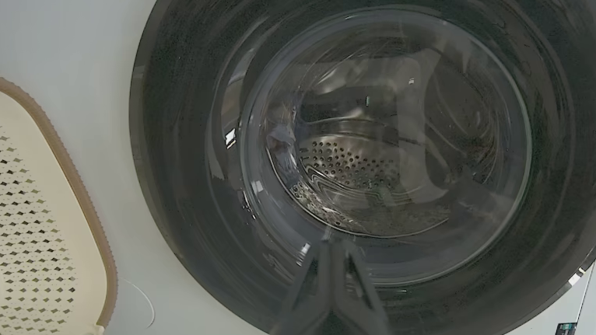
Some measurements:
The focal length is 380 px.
Operator: what's the real distance the surface at (241, 22) to the surface at (71, 68)
Round it. Say it as you would aloud.
Robot: Nineteen centimetres
Operator: Give me the direct distance from the surface at (353, 94) to the surface at (450, 166). Round it. Say it as you would aloud.
Robot: Twelve centimetres
Operator: So how far away from us is the surface at (517, 334) in this picture? Round it. Say it as you would aloud.
Robot: Forty-two centimetres
Operator: Tell me the distance from the camera to the surface at (487, 270). Round it. Say it as you would aloud.
Robot: Thirty-seven centimetres
Operator: Less than 30 centimetres between the lens and the surface at (71, 68)?
Robot: Nope
Operator: Distance from camera to the surface at (353, 94): does it exceed 30 centimetres?
Robot: Yep
Operator: Is it more than 79 centimetres from the camera to the surface at (450, 166)?
Robot: Nope
